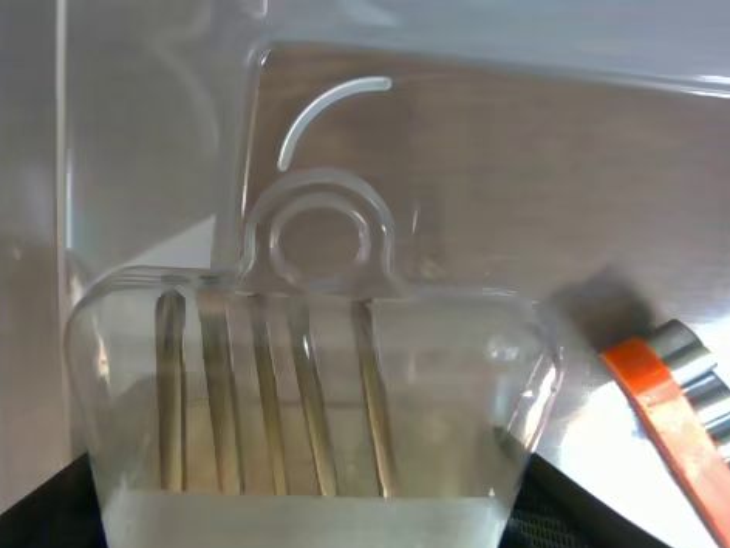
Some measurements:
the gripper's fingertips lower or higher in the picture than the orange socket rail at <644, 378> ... lower
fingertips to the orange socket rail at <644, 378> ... 112 millimeters
